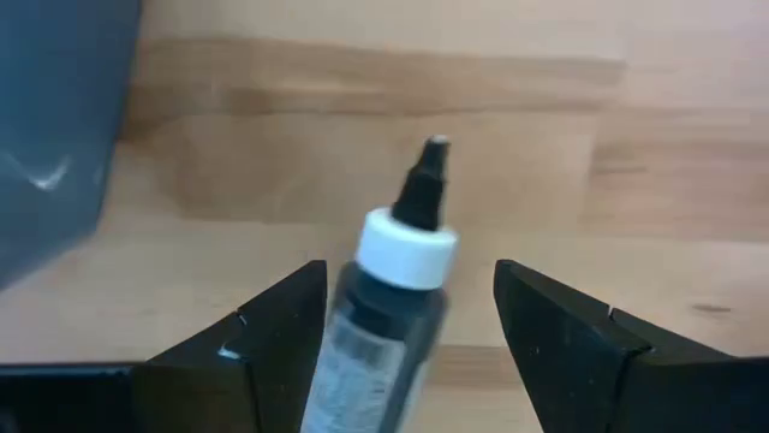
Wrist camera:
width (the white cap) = 0.6 inches
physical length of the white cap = 1.1 inches
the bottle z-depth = 4.2 inches
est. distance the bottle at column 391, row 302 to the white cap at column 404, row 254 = 0.5 inches
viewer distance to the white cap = 4.2 inches
